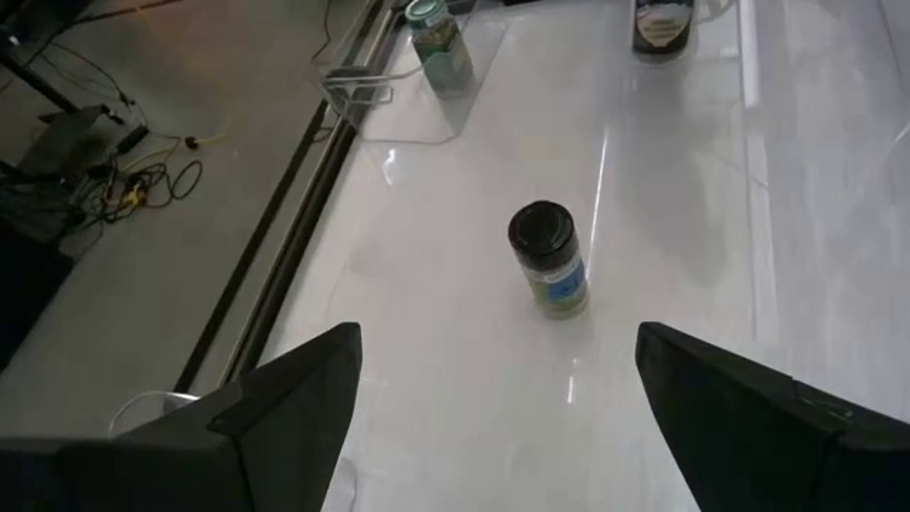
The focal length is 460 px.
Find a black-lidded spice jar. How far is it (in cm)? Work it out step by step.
Position in the image: (548, 256)
Endpoints: (522, 267), (579, 248)
Span in pixels = sqrt((579 - 522)^2 + (267 - 248)^2) = 60 px
True span: about 4.0 cm
Depth = focal length * true span / span in pixels = 460 * 4.0 / 60 = 30.7 cm
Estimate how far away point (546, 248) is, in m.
0.30
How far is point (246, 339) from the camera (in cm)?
46.8
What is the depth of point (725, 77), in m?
0.46
